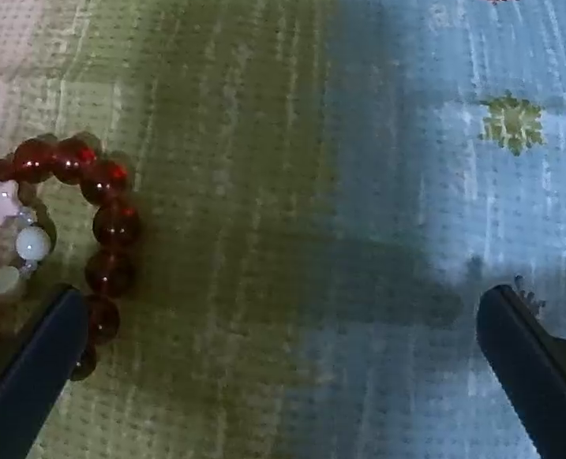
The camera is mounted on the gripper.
Question: Next, the distance between the spot at column 353, row 170 and the spot at column 561, row 401. (Unit: cm) Leave out the unit.
Answer: 8.3

Question: Next, the distance between the spot at column 188, row 353 and the spot at column 39, row 36. (Unit: cm) Leave out the unit.
Answer: 12.1

Question: Next, the distance between the spot at column 202, row 144 and the spot at column 161, row 219. (Unit: cm) Leave out the unit.
Answer: 2.5

Question: distance camera the spot at column 202, row 144
(Unit: cm) Leave out the unit.
Answer: 13.7

